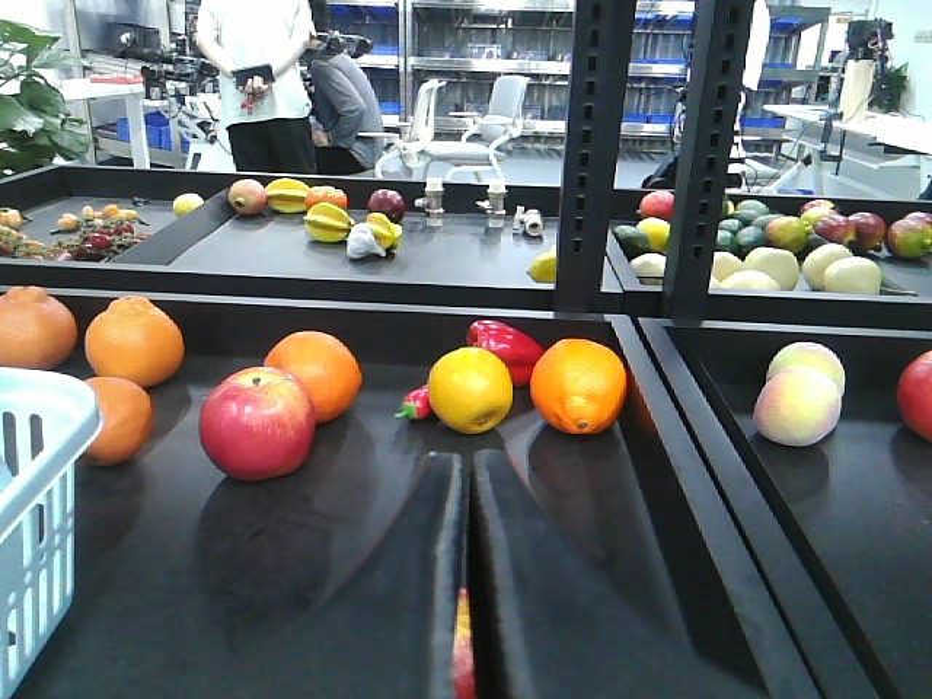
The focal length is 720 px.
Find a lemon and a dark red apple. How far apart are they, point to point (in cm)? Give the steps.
Lemon: pixel (471, 392), depth ≈ 67.5 cm
Dark red apple: pixel (868, 224), depth ≈ 137.1 cm
Difference across the image ≈ 80.5 cm
Depth difference = 137.1 - 67.5 = 69.6 cm
Distance = √(difference across the image² + depth difference²) = √(80.5² + 69.6²) = 106.4 cm
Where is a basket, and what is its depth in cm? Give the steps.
Pixel: (50, 418)
Edges: (50, 372), (50, 635)
Apparent span = 635 - 372 = 263 px
True span ≈ 16.1 cm
Distance from the camera = focal length × true span / apparent span = 720 × 16.1 / 263 = 44.1 cm
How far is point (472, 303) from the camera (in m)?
0.938
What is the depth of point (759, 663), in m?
0.372
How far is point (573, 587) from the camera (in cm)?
7.8
